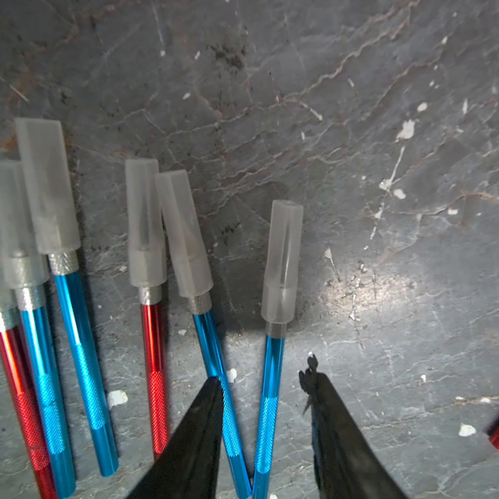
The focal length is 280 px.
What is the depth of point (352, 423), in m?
0.07
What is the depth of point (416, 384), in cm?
12.0
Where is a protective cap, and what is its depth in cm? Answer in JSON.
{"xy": [188, 250], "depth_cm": 9.8}
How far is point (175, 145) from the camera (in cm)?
9.5
